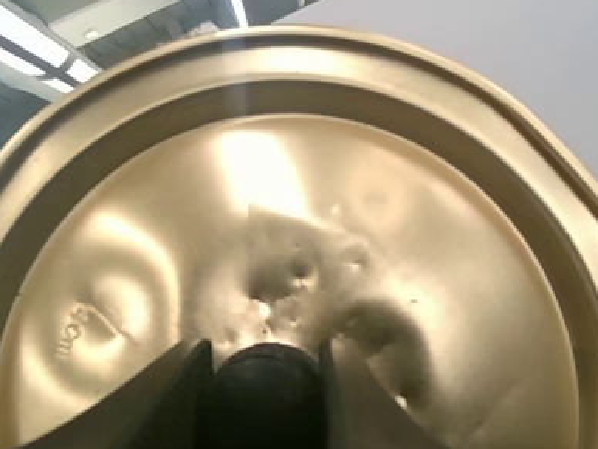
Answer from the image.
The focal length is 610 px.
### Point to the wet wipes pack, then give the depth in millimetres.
wet wipes pack not visible

